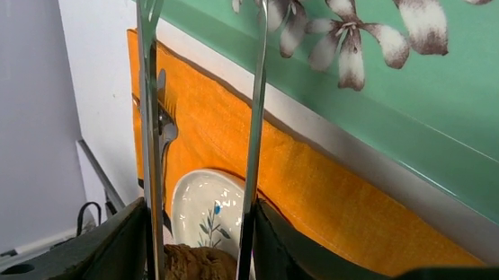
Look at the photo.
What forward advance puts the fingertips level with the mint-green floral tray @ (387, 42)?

Approximately 4.4 cm

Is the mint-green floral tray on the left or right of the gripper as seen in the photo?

Right

